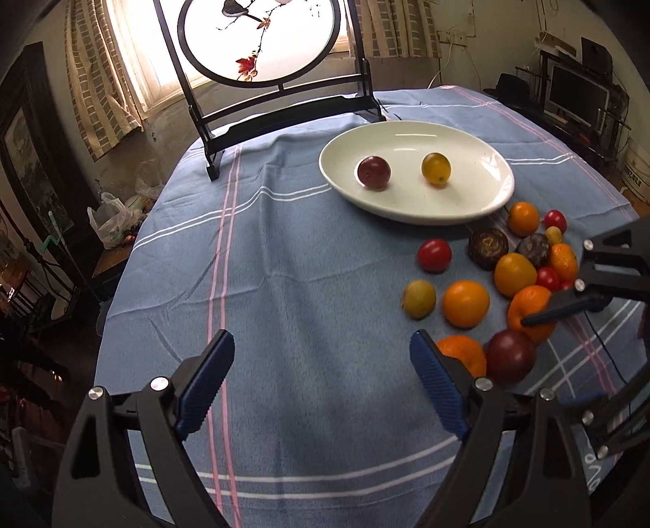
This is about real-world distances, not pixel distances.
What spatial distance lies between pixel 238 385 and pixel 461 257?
8.77 inches

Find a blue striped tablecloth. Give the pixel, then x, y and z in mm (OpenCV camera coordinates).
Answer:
(305, 264), at (-15, -2, 234)

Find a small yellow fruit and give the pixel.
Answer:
(436, 169)

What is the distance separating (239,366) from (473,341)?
172 mm

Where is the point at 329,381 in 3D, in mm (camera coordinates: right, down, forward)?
(5, 80, 162)

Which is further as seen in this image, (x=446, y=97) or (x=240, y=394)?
(x=446, y=97)

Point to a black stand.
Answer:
(260, 41)

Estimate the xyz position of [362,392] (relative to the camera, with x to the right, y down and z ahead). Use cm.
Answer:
(2.8, 8.5, 15.3)

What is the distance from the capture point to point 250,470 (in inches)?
4.90

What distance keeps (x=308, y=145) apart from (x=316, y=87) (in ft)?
0.418

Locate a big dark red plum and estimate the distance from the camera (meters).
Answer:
(510,355), 0.114 meters

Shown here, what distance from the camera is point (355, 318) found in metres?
0.191

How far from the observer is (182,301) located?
231mm

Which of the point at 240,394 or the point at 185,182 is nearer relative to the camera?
the point at 240,394

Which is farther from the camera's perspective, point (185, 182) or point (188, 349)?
point (185, 182)

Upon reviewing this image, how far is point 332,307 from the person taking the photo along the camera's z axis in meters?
0.200

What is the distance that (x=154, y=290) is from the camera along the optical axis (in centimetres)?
24.5

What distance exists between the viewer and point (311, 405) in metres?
0.153

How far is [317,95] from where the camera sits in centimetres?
96.0

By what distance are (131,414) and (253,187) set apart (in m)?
0.330

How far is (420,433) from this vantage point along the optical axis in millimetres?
125

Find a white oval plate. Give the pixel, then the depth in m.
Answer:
(406, 138), 0.347 m
